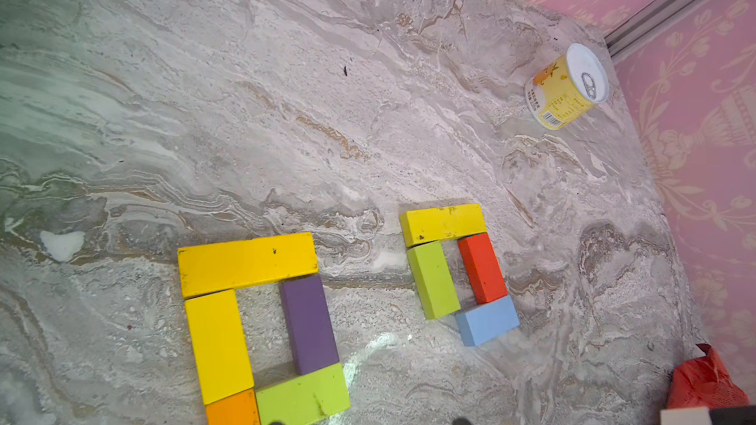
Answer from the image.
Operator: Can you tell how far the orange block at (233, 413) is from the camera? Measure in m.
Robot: 0.214 m
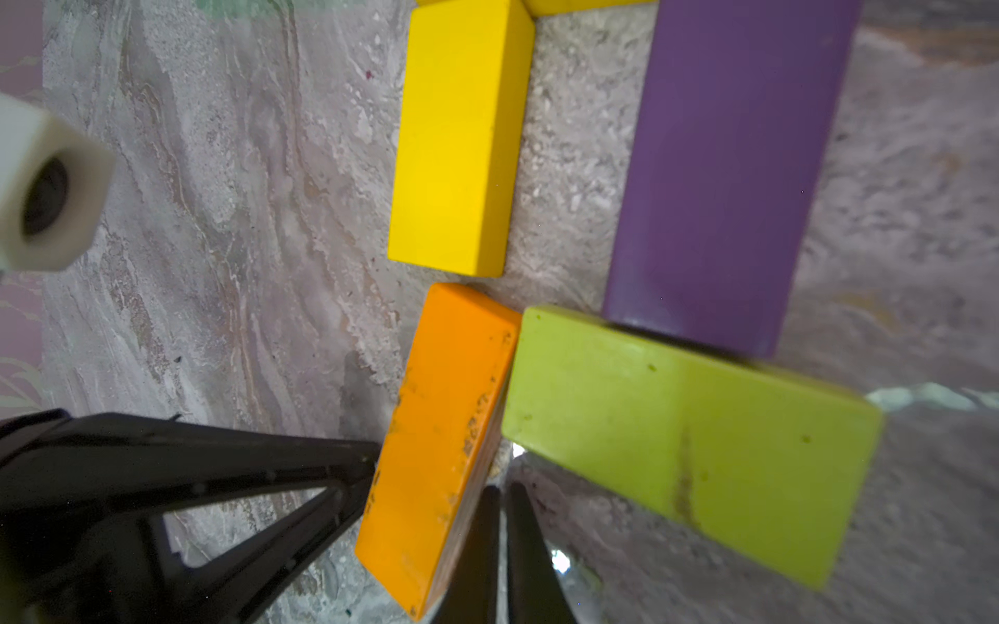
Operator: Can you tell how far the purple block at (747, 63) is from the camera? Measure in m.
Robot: 0.057 m
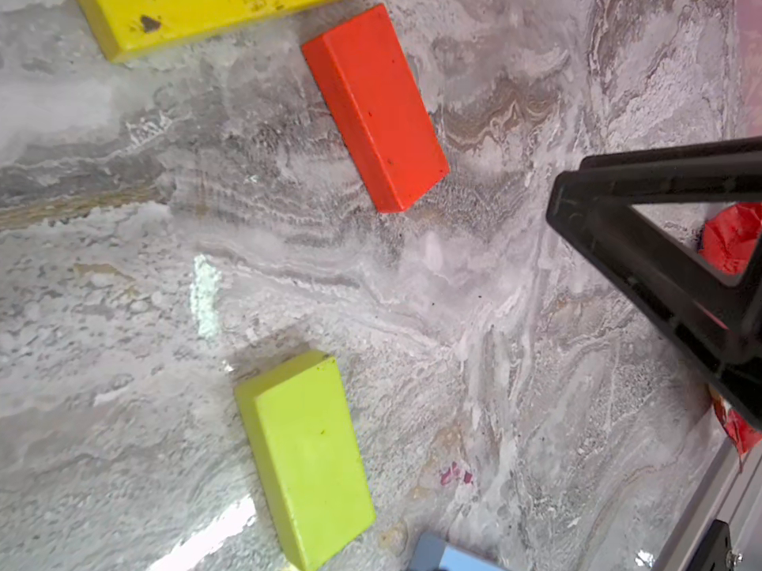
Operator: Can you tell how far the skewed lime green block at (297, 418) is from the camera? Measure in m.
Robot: 0.165 m
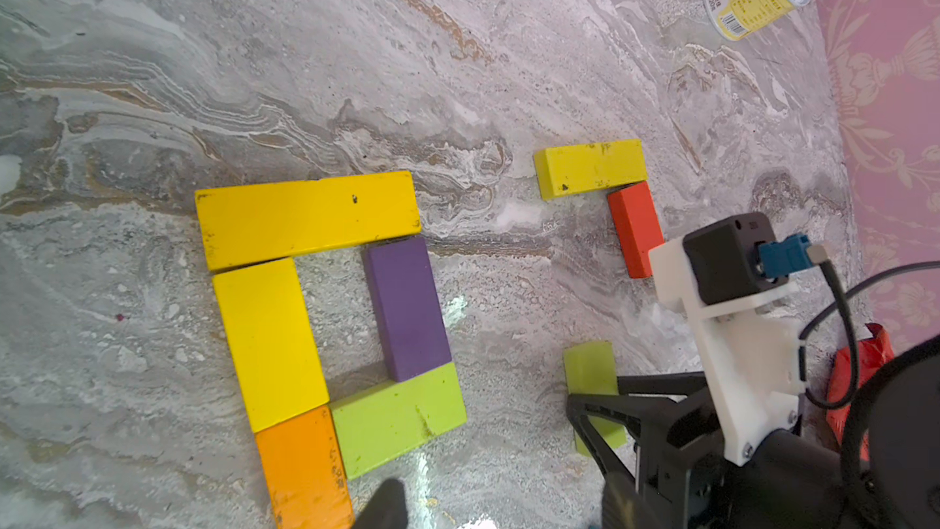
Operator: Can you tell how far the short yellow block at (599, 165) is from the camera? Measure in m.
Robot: 0.291 m
